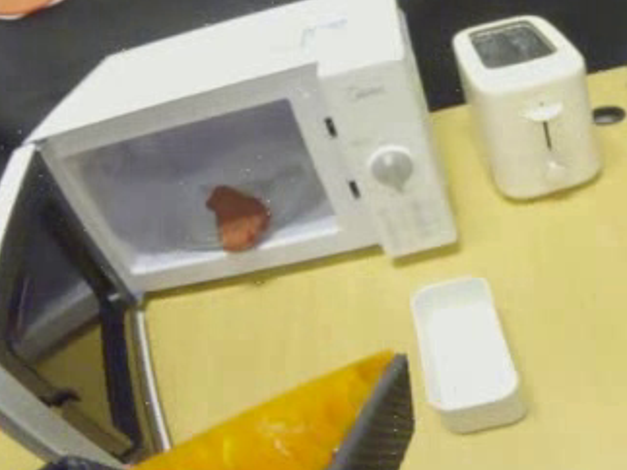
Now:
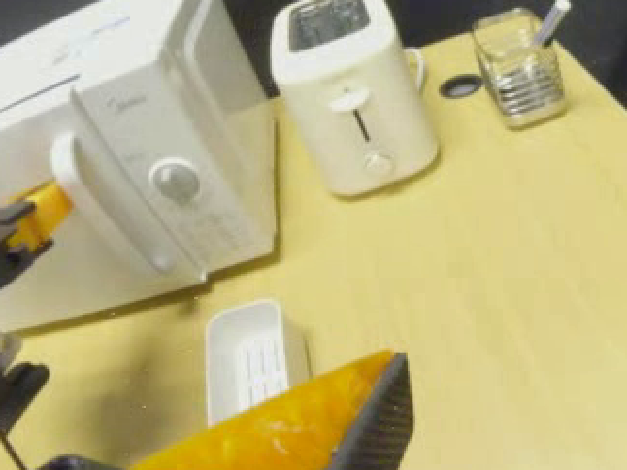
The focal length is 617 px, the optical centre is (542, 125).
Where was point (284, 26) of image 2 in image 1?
[467, 46]
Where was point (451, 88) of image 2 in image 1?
[598, 116]
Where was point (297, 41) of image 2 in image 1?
[487, 60]
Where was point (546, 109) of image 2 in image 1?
out of view
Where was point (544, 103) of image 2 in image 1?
out of view
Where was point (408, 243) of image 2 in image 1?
[583, 239]
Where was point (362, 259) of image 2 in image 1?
[541, 251]
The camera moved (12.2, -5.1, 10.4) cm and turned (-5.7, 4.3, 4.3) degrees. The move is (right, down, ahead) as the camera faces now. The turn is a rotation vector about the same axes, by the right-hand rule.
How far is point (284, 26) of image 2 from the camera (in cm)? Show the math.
Same point in image 1: (467, 46)
Lens distortion: too large to triangulate
Estimated depth ≈ 64.1 cm
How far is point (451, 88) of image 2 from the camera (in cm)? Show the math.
Same point in image 1: (598, 116)
Lens distortion: small
Corrected for the turn = (598, 116) rotated by (5.7, -4.3, -4.3) degrees = (549, 52)
Shift in x = 549 - 451 = 98 px
Pixels from centre = 549 - 542 = 7 px
Depth = (focal length × move right - pixels from centre × move ahead) / shift = (617 × 12.2 - 7 × 10.4) / 98 = (7527.4 - 72.8) / 98 = 7454.6 / 98 = 76.1 cm
